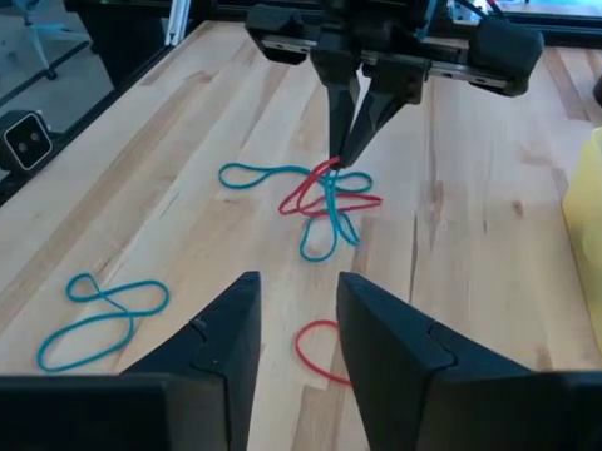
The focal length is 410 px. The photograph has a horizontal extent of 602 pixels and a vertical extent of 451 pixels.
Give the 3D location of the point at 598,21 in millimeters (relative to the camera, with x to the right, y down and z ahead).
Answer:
(425, -292, 617)

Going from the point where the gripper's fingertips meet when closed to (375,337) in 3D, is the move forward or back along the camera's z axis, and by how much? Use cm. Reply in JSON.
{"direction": "back", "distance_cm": 2.9}

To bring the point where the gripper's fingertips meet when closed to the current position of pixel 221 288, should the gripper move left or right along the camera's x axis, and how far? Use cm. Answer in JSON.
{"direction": "left", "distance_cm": 6.1}

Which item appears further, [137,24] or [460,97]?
[137,24]

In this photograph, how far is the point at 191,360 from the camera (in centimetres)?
6.1

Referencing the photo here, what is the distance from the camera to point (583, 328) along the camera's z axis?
11.27 inches

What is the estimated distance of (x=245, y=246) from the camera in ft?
1.08

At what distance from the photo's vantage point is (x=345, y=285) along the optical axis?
10.0 centimetres

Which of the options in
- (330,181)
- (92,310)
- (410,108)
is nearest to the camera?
(92,310)

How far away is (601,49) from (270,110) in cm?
48.0

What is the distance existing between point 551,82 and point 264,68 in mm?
363

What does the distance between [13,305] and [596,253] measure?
0.41 meters

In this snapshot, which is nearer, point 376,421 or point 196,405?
point 196,405

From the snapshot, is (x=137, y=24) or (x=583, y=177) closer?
(x=583, y=177)

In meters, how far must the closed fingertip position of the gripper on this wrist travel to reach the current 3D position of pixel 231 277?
0.21

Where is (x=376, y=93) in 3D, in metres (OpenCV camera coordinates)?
(0.049, -0.087, 0.274)

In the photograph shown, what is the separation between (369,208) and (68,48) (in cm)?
309.4

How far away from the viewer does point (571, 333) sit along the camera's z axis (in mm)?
284

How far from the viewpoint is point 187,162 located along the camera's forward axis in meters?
0.40

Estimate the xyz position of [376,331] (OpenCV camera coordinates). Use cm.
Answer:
(1.4, 2.0, 8.0)

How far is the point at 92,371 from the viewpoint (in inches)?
9.87

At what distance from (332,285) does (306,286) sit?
1.9 centimetres

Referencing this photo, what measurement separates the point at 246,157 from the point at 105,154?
14.8cm

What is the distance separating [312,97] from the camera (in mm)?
499

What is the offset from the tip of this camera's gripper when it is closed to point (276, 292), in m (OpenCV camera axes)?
(-0.020, 0.031, 0.189)

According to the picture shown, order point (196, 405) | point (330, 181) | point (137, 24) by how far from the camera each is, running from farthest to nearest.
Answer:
point (137, 24) → point (330, 181) → point (196, 405)

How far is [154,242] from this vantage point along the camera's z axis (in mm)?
329
